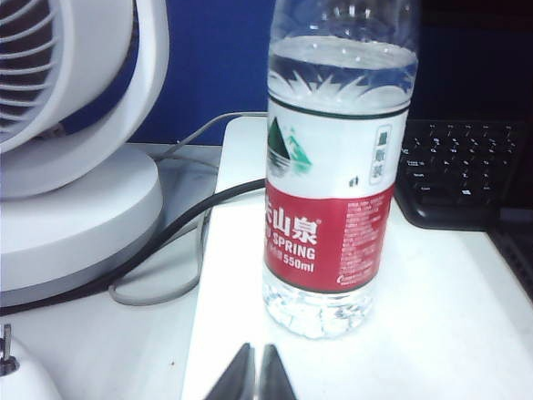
For alignment with the white fan at (98,45), how should the TCP move sideways and vertically in the tool frame in mm?
Answer:
Left: 119mm, up: 28mm
Before grasping the black keyboard at (460,167), should you move the gripper right? Yes or no?
Answer:
Yes
What's the approach distance from the fingertips to the black keyboard at (460,167) in mm?
Answer:
263mm
would 300mm of forward travel leave the gripper short of the white fan at (98,45)
Yes or no?
Answer:
No
